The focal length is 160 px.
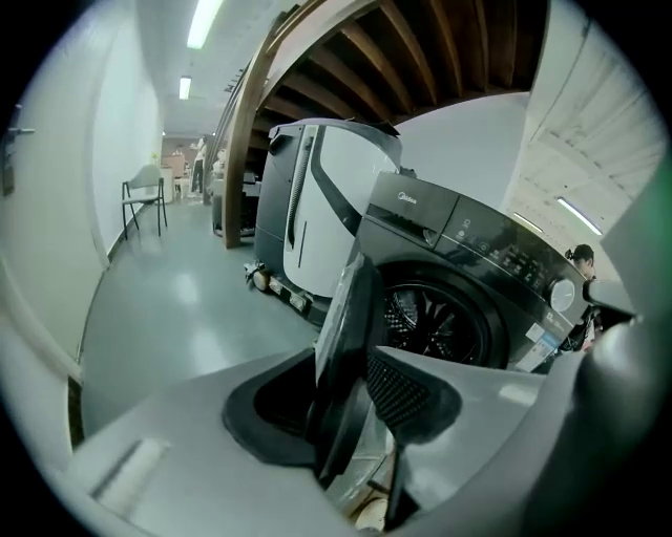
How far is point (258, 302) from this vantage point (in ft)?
3.213

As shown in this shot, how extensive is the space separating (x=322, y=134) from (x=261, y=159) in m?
1.358

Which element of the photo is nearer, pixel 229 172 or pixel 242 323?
pixel 242 323

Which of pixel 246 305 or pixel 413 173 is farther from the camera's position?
pixel 413 173

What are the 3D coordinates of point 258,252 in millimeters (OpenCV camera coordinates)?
(-491, -114, 922)

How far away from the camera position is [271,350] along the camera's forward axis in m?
0.762

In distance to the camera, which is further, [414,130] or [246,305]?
[414,130]

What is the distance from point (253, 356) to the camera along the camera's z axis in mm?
712

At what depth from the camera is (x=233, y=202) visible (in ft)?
3.797

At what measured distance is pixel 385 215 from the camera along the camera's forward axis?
0.363 meters

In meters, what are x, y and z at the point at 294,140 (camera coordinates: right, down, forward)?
(-0.192, -0.578, 0.571)

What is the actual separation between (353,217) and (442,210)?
15.29 inches

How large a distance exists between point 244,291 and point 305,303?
0.490 meters

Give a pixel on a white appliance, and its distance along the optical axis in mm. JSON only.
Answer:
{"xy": [314, 209], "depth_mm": 639}

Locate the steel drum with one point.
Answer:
(431, 321)

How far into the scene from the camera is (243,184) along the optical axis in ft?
3.701

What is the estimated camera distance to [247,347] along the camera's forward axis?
0.733m

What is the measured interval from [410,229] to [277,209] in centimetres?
64.2

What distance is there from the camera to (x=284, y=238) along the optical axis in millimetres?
757
